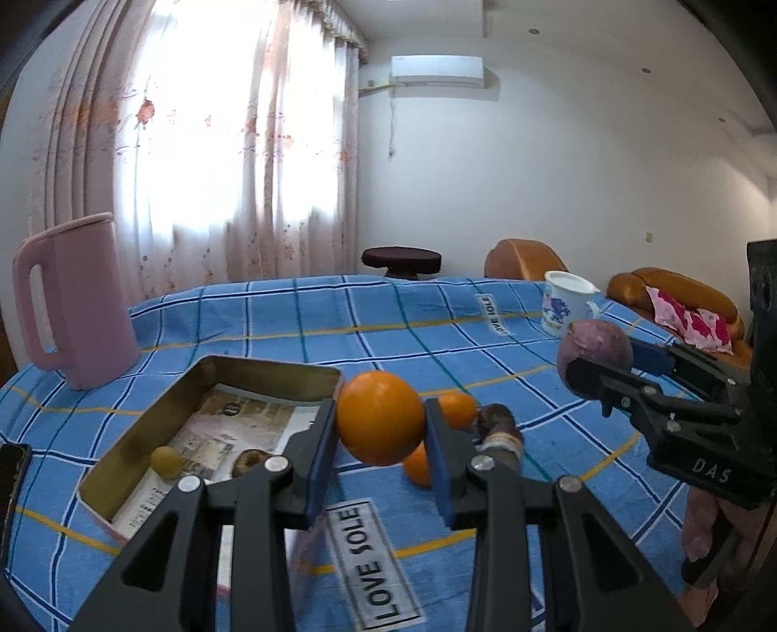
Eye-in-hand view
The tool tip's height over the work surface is 9.3 centimeters.
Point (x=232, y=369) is 3.0 centimeters above the work surface.
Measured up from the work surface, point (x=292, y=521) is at 10.7 centimeters.
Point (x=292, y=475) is 11.1 centimeters above the work surface.
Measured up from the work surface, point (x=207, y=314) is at 3.1 centimeters.
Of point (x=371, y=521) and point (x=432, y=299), point (x=371, y=521) is lower.
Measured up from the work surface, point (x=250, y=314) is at 2.6 centimeters.
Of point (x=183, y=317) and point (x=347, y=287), point (x=347, y=287) is higher.
